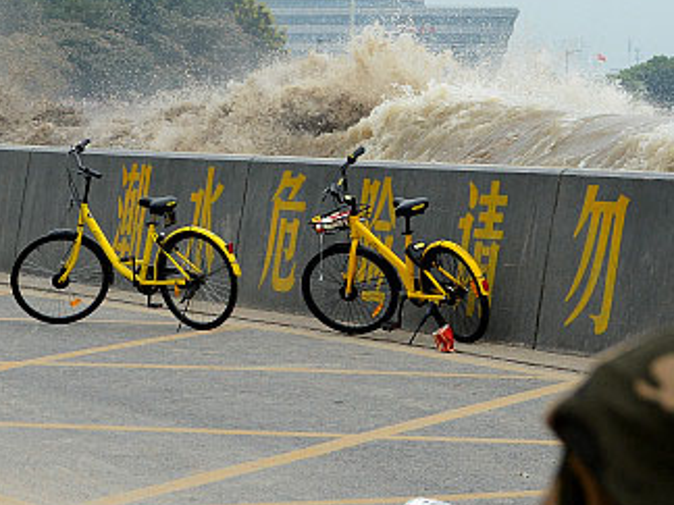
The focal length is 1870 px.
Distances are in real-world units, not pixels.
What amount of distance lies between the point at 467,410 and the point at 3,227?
914 centimetres

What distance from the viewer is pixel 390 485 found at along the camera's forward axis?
8.32 metres

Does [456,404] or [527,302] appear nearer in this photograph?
[456,404]

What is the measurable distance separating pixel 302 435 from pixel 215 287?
5128 millimetres

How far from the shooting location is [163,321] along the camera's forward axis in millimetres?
14840

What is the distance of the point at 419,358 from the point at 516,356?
68cm

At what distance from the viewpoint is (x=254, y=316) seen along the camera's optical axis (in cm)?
1513

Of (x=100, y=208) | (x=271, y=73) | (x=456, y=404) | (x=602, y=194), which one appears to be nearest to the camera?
(x=456, y=404)

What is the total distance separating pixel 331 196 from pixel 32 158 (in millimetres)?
4969

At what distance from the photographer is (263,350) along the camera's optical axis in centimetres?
1313

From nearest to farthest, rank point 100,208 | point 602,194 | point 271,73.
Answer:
point 602,194 < point 100,208 < point 271,73

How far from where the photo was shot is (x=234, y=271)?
14528 millimetres

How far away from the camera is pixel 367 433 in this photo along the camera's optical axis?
9.73 metres

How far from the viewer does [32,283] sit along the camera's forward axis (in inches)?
585

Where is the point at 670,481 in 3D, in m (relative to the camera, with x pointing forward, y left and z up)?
(1.24, -0.22, -0.15)

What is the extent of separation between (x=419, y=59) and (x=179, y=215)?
25799mm

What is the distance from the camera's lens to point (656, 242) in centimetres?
1258

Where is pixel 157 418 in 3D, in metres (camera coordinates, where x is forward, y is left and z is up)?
(10.07, 0.96, -0.89)

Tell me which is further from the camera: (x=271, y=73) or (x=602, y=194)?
(x=271, y=73)

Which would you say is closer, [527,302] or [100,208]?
[527,302]

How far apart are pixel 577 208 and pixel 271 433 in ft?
14.0

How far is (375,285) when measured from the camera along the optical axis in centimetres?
1395

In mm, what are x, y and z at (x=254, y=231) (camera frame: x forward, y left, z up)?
(15857, 694, 176)
